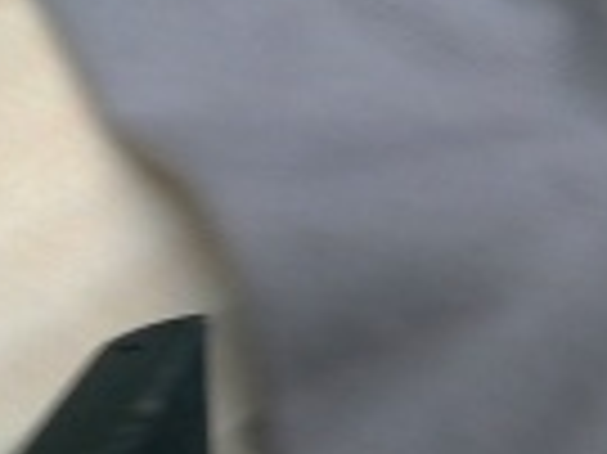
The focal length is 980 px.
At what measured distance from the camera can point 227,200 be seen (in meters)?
0.147

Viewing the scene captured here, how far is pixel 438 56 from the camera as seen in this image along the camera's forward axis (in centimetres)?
16.1

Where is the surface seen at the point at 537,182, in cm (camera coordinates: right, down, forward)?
(3.6, -0.7, 15.0)

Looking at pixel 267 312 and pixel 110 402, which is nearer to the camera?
pixel 110 402

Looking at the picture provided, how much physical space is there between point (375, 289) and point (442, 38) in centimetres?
4.6

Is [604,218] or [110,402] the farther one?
[604,218]

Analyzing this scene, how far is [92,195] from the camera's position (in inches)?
5.87

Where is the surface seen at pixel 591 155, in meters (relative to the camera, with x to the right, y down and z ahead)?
(0.045, -0.011, 0.152)

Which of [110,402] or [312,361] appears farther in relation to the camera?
[312,361]

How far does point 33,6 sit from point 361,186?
61 mm

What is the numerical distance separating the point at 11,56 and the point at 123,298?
0.150ft

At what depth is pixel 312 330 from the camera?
13.8 centimetres

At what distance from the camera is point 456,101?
15.8 centimetres

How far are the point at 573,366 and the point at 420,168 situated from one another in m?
0.038

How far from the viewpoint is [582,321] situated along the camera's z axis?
14.0cm

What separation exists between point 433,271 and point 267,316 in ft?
0.084

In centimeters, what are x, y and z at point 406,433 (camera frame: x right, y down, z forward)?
(1.5, 2.9, 13.6)

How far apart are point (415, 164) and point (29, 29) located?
65mm

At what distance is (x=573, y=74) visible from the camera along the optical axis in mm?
158

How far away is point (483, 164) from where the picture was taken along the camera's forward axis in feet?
0.497

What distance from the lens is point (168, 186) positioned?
150 millimetres
